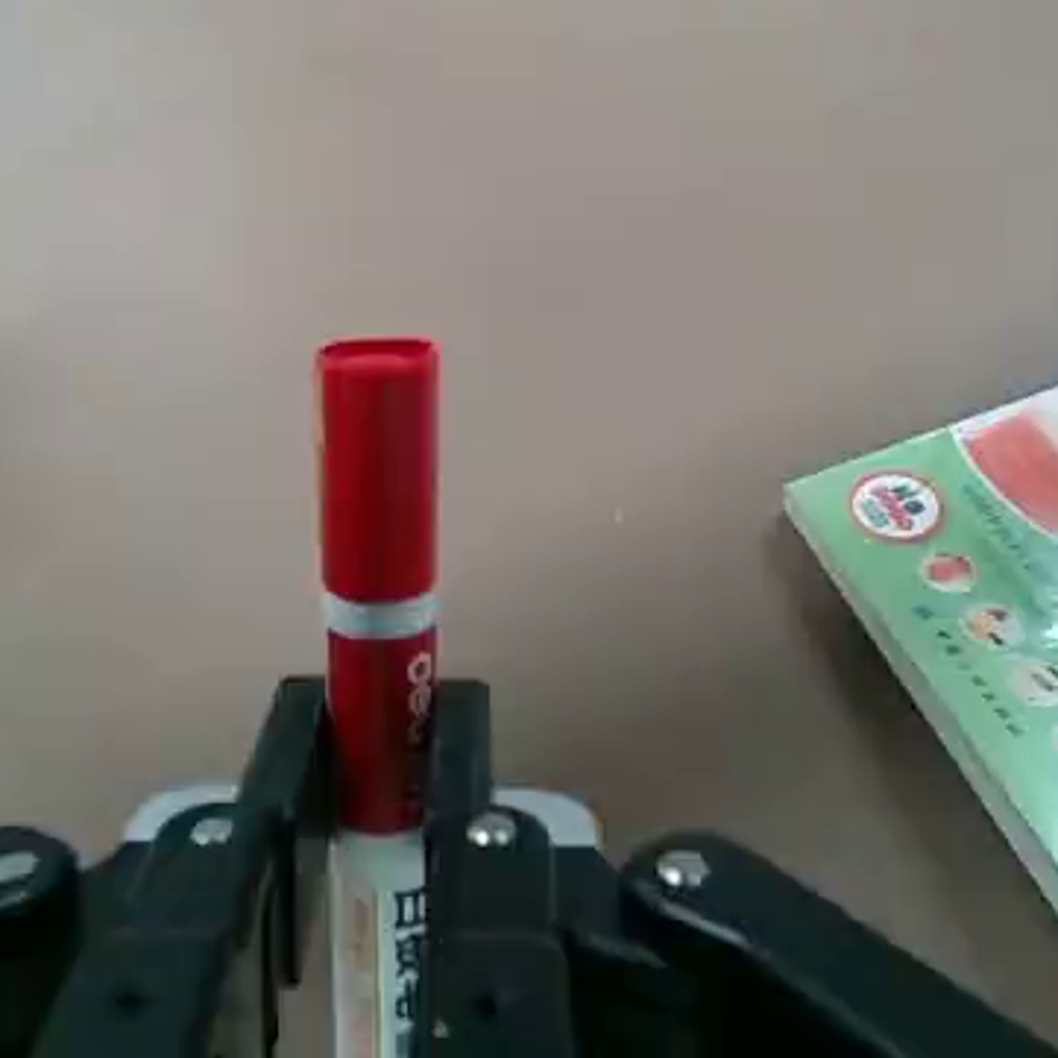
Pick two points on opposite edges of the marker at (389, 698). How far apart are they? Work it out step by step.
Actual size: about 1.3 cm
Edge pixels: (329, 698), (429, 698)
Size in the image = 429 - 329 = 100 px
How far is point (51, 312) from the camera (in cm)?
57.4
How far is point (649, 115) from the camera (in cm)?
58.3
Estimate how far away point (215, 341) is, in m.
0.527
